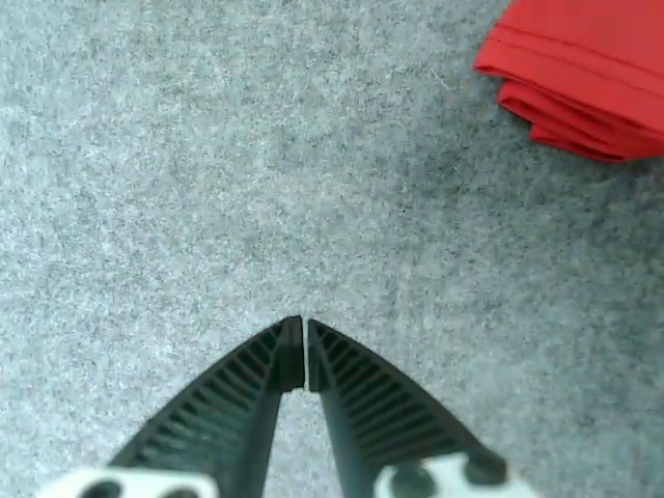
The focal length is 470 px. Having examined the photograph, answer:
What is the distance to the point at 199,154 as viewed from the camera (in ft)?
0.705

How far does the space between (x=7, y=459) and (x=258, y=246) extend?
0.181 meters

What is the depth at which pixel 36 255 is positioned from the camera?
0.761 ft

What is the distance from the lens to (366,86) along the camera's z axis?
7.95 inches

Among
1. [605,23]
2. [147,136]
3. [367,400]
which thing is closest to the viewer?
[367,400]

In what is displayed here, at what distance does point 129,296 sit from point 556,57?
20.9cm

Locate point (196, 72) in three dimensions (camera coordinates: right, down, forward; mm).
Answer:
(-60, -80, 211)

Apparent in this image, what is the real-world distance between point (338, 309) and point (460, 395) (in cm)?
6.6

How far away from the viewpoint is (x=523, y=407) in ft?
0.679

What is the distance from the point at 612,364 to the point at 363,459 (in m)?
0.165

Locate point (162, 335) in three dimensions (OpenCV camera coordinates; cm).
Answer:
(-8.1, 4.1, 22.7)

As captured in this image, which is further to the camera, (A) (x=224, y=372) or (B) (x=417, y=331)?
(B) (x=417, y=331)

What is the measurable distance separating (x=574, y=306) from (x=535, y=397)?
0.043 m

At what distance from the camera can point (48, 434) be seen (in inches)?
9.53

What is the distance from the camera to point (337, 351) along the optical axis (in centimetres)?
11.8

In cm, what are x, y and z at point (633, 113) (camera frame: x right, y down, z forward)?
(10.2, -4.6, 15.8)

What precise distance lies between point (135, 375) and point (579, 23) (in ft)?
0.795

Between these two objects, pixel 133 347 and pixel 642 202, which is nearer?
pixel 642 202

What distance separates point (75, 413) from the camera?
9.39 inches

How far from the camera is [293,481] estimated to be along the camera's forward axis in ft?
0.742

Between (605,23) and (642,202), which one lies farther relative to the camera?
(642,202)

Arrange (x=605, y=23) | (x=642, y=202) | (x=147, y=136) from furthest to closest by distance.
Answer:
1. (x=147, y=136)
2. (x=642, y=202)
3. (x=605, y=23)

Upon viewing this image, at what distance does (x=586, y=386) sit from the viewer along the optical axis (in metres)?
0.202
